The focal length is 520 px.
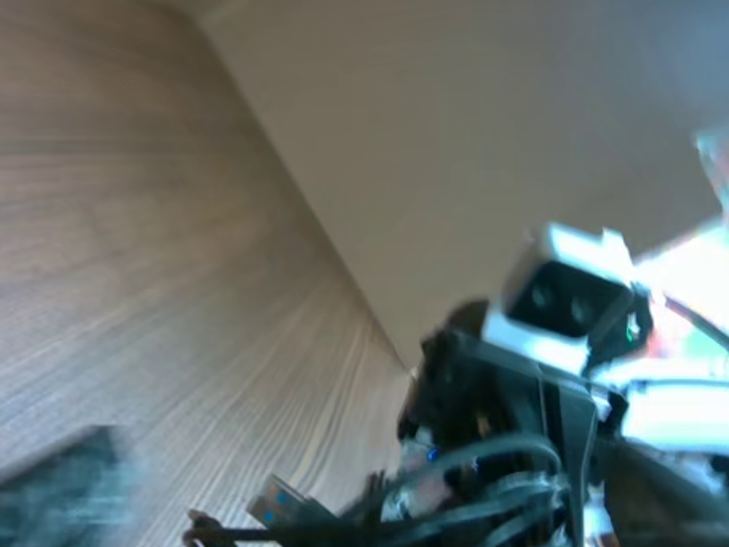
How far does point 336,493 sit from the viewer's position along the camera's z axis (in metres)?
0.58

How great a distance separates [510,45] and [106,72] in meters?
0.64

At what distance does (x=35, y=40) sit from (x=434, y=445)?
0.52 metres

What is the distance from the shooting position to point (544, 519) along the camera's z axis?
0.18m

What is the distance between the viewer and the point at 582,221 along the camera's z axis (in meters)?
0.94

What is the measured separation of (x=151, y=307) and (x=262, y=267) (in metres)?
0.24

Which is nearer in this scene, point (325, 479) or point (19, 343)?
point (19, 343)

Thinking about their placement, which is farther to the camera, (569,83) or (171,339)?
(569,83)

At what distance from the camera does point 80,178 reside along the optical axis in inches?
17.84

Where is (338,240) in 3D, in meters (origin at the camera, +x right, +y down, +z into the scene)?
(-0.052, -0.064, 1.018)

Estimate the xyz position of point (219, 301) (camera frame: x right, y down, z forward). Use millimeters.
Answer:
(-155, 30, 559)

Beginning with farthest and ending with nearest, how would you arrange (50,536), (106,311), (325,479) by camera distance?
(325,479) > (106,311) > (50,536)

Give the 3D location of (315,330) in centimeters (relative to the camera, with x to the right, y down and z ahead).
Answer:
(-7.0, 8.1, 74.5)

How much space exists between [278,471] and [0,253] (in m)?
0.31

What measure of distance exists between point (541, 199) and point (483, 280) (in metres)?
0.18

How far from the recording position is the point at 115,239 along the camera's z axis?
0.46 meters

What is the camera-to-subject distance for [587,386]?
24.7 cm

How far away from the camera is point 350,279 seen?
101.1 centimetres

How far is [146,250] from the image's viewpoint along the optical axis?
1.599 ft

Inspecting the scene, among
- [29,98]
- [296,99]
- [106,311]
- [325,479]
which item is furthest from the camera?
[296,99]

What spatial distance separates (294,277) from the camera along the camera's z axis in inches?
30.42

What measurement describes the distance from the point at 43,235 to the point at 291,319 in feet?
1.15

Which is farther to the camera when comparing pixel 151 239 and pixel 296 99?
pixel 296 99
